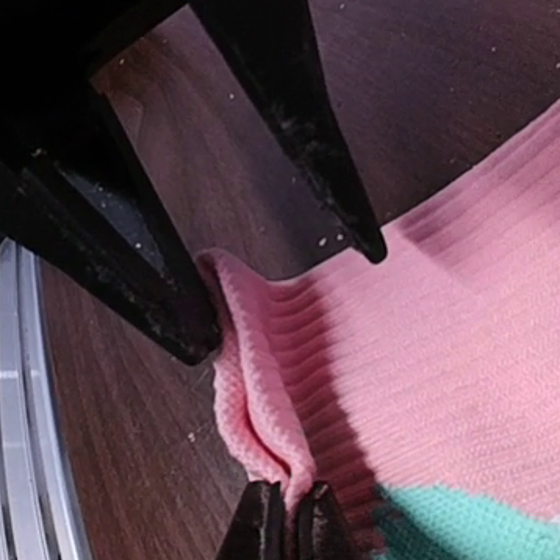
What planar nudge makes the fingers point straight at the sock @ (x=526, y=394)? The move is 4.2 cm to the right and 2.5 cm up.
